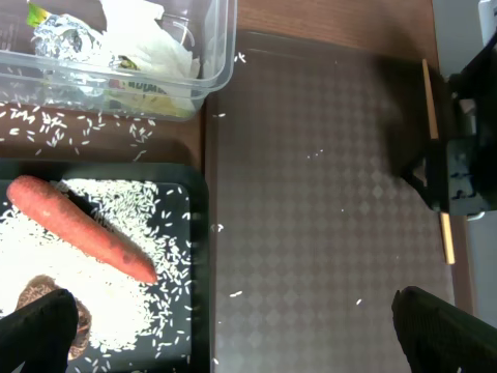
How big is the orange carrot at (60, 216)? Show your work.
Real span ≈ 13.1 cm
Edge pixels: (12, 181), (150, 282)
Span in pixels = sqrt((150 - 12)^2 + (282 - 181)^2) = 171 px
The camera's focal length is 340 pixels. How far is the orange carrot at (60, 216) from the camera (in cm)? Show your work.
Depth = focal length * real span / span in pixels = 340 * 13.1 / 171 = 26.0 cm
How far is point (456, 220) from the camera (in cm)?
38.0
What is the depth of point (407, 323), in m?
0.090
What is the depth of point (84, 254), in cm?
27.7
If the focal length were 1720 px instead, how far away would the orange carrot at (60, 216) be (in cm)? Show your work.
Depth = focal length * real span / span in pixels = 1720 * 13.1 / 171 = 131.8 cm
